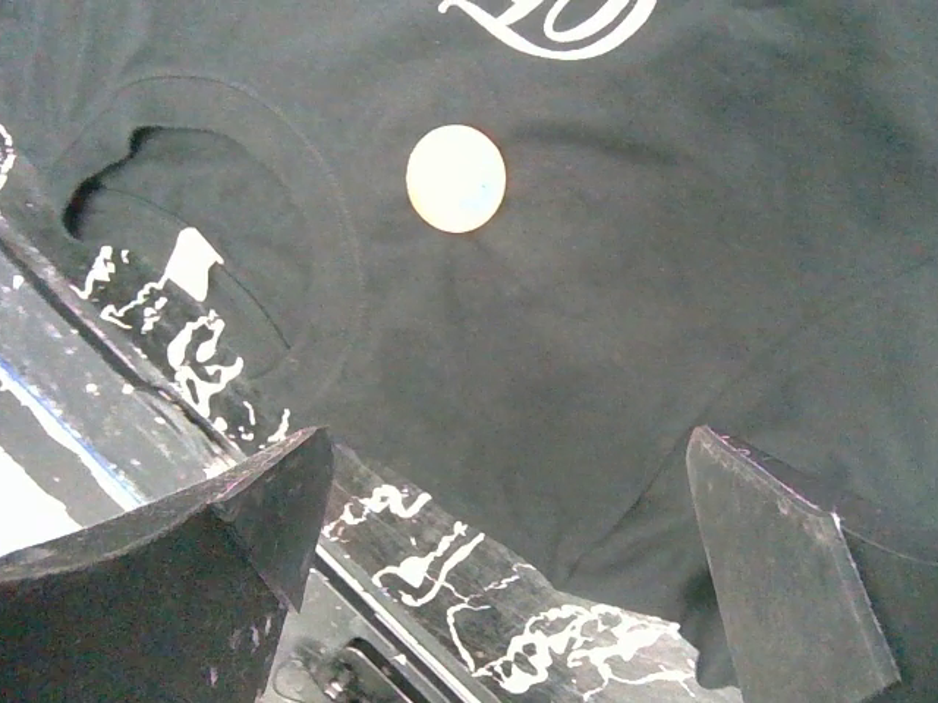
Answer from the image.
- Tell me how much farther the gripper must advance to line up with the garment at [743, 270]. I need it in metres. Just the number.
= 0.101
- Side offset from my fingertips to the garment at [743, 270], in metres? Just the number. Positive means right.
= +0.090
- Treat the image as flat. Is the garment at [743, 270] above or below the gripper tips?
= above
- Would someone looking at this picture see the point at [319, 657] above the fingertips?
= no
